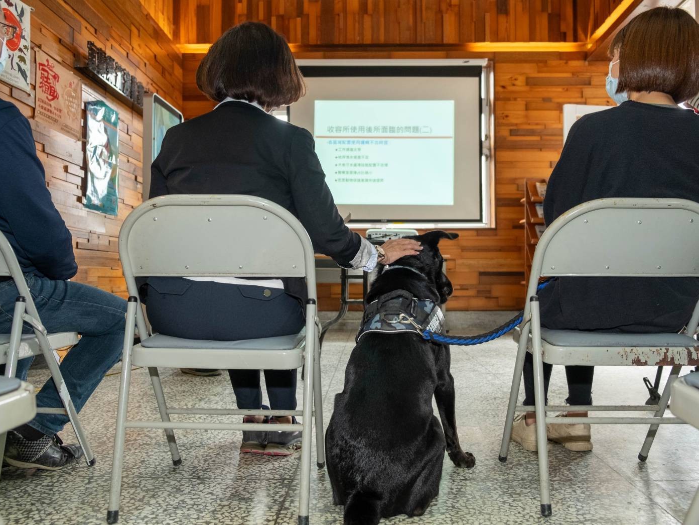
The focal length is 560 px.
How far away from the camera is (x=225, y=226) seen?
121 centimetres

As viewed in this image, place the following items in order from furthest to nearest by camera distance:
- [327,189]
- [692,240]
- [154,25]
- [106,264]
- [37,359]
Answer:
[154,25]
[106,264]
[37,359]
[327,189]
[692,240]

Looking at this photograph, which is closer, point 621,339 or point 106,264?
point 621,339

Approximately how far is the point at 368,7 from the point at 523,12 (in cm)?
166

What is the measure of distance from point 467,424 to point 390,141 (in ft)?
13.9

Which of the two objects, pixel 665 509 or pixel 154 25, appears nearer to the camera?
pixel 665 509

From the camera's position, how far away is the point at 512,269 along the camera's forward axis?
589 centimetres

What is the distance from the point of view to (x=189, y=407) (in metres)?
2.35

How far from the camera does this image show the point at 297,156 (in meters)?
1.43

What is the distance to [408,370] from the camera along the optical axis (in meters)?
1.27

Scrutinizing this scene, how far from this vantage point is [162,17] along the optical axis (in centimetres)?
569

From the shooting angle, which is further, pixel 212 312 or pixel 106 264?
pixel 106 264

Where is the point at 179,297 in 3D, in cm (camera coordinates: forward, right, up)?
(137, -41, -9)

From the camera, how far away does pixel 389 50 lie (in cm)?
600

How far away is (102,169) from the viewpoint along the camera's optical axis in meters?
4.25

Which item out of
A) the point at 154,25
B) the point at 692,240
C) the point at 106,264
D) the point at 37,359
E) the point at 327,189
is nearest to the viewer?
the point at 692,240

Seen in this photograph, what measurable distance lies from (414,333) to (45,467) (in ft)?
3.55

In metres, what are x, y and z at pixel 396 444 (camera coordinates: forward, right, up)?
(1.15, 0.10, -0.37)

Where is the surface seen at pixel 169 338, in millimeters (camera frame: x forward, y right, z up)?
(1349, -429, -182)

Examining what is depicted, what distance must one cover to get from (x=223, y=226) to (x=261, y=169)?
0.27 meters

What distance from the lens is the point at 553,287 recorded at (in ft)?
4.98

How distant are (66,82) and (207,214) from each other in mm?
3205

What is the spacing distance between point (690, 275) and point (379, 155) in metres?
4.78
